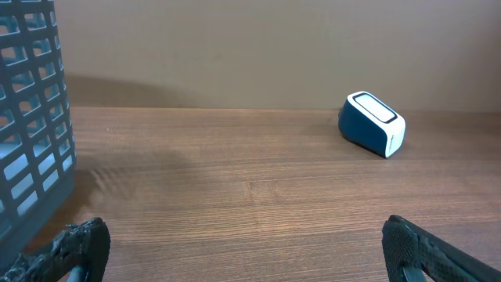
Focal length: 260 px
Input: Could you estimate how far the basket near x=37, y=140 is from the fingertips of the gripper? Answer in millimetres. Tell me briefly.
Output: The distance separating the basket from the fingertips is 268mm.
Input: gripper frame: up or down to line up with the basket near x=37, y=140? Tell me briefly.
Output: Go down.
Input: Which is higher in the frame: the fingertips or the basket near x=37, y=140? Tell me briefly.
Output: The basket near x=37, y=140 is higher in the frame.
